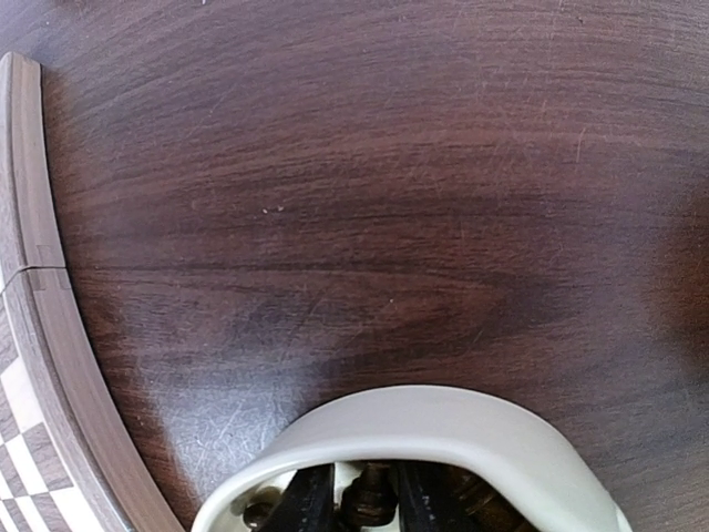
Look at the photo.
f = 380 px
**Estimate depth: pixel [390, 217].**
10.6 cm or so.

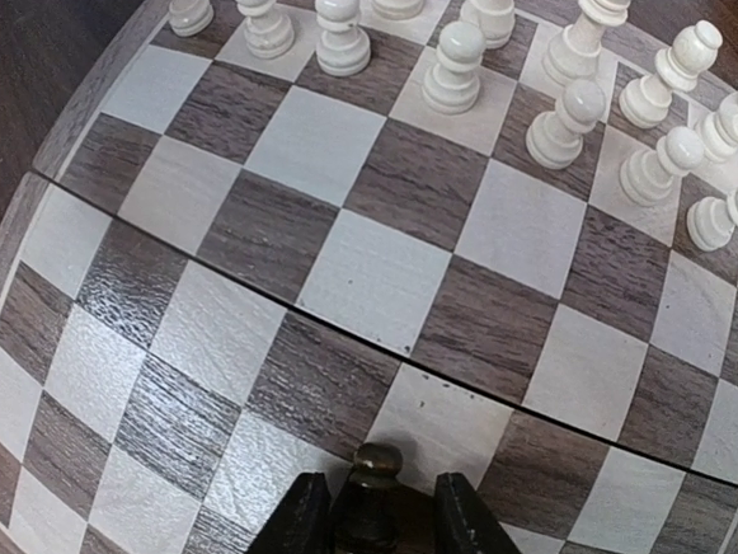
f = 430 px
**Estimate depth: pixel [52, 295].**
10.8 cm or so.

